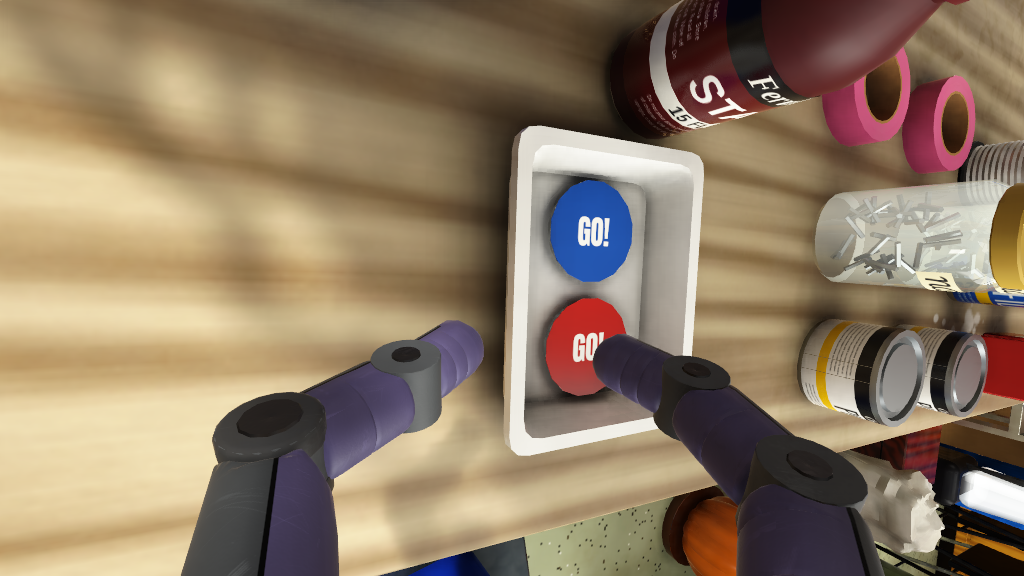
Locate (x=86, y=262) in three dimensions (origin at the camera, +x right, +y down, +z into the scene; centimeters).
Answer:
(-16.6, -1.0, 17.4)

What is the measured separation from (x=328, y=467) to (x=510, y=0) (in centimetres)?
24.9

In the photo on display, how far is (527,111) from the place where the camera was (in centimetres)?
25.4

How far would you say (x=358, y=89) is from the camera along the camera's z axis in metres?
0.212

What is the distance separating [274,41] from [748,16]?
205 millimetres

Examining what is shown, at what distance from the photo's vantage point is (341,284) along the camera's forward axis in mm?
217

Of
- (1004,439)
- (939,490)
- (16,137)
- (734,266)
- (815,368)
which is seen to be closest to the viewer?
(16,137)

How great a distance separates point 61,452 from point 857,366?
485 mm

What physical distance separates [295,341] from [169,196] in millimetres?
78

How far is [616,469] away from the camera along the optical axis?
1.016 feet

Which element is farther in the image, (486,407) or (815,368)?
(815,368)

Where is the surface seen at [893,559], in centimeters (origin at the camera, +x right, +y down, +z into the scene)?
(229.1, 163.1, 268.3)

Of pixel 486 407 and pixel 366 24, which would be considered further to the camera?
pixel 486 407

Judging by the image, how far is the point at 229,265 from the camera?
0.195m

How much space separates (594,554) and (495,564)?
0.967m

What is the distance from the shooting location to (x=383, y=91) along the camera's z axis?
0.714 feet

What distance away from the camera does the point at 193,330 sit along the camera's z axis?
0.192m

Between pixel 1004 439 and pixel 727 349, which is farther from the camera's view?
pixel 1004 439

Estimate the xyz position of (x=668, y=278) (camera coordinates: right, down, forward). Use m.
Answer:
(0.100, -0.006, 0.284)

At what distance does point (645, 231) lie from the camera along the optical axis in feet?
0.969

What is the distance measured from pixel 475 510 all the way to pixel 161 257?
204mm

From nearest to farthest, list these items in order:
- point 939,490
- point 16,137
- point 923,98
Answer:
point 16,137, point 923,98, point 939,490

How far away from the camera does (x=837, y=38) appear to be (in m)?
0.173
